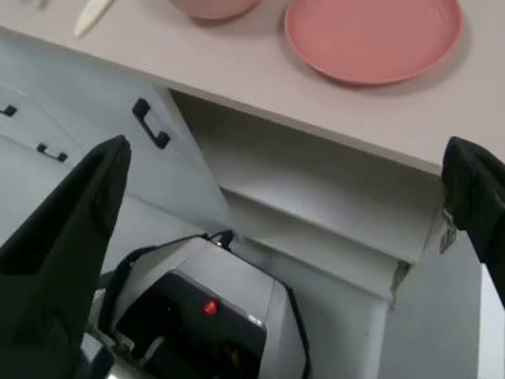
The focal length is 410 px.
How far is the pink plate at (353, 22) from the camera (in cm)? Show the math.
Actual span ≈ 16.9 cm
Opposite edges: (285, 22), (462, 22)
Span in pixels = 462 − 285 = 177 px
Distance from the camera = focal length × actual span ÷ span in pixels = 410 × 16.9 ÷ 177 = 39.1 cm
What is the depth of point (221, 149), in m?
0.809
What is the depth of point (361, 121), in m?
0.374
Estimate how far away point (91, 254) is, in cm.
9.3
